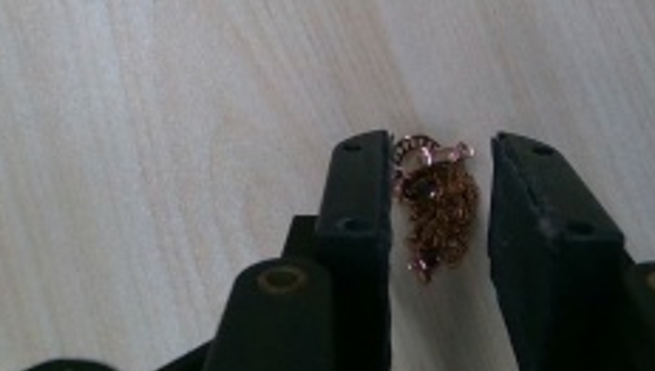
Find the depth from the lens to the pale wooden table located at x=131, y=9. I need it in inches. 5 in
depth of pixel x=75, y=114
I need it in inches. 5 in
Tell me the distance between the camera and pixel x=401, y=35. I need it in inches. 5 in
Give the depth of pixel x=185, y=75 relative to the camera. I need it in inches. 5 in
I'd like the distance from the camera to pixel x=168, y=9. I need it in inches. 5 in
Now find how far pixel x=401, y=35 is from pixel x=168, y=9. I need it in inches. 2 in
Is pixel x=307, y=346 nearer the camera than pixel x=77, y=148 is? yes
